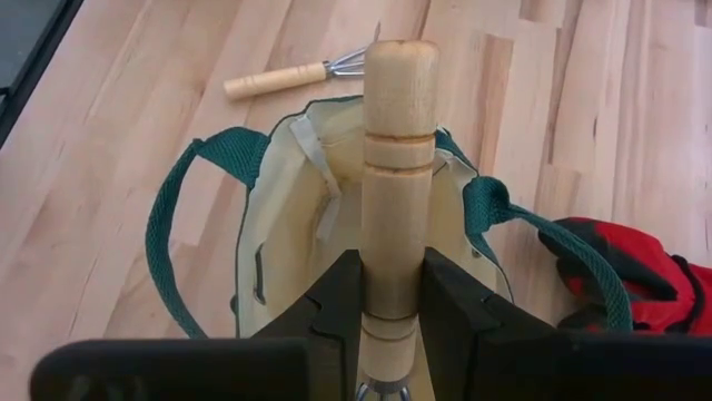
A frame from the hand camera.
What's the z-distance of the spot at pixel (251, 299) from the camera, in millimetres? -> It's 168 mm away.
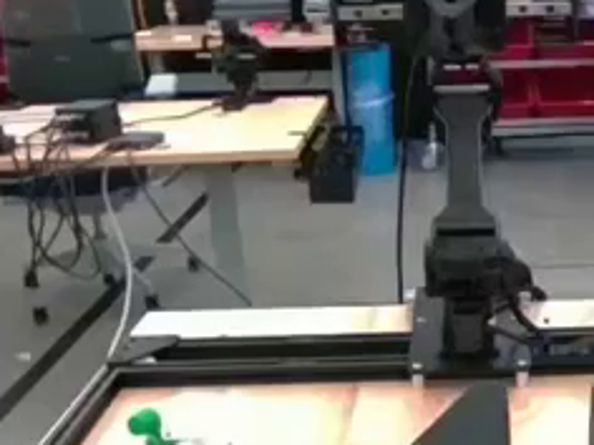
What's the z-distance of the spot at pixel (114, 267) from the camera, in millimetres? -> It's 3373 mm away.
